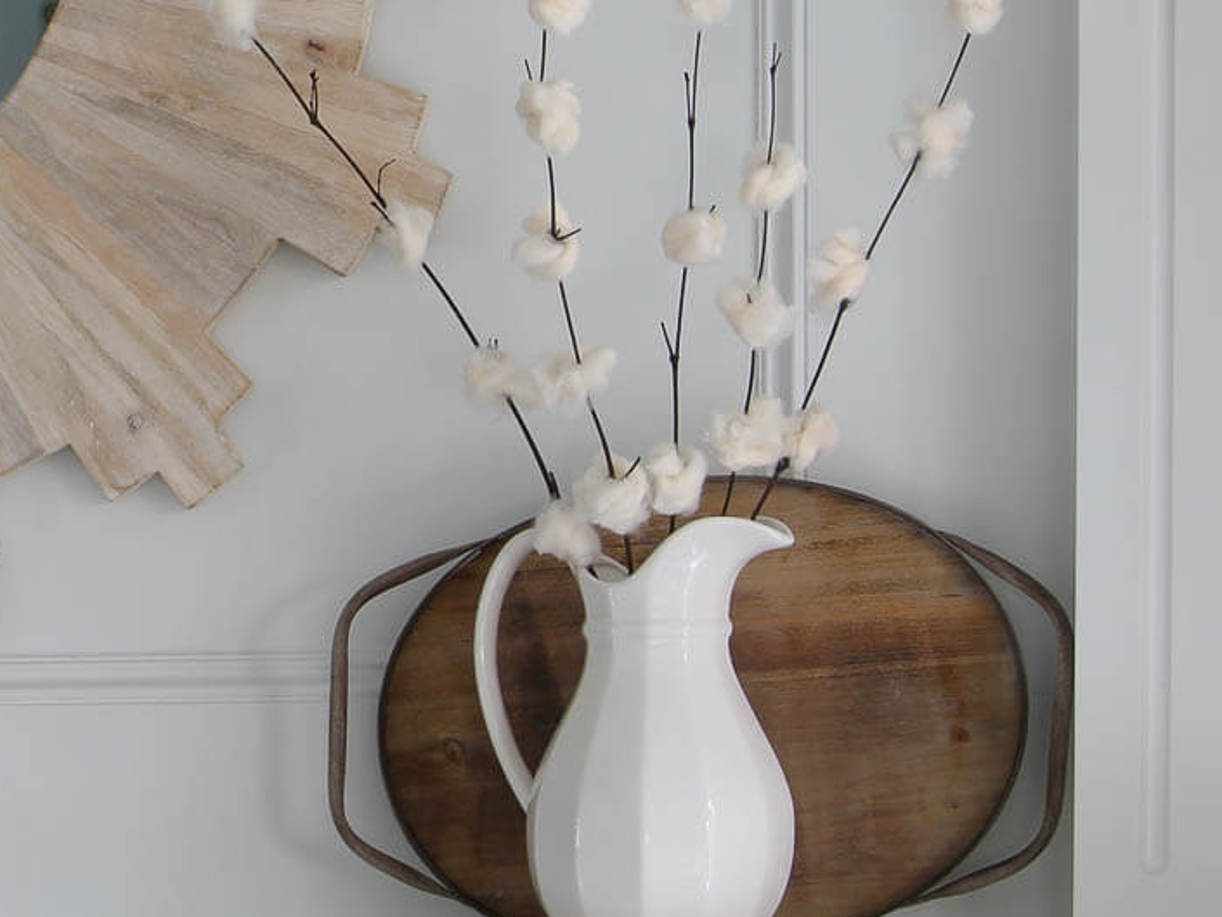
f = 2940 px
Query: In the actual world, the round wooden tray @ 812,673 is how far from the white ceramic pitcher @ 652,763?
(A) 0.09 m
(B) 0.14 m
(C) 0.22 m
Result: C
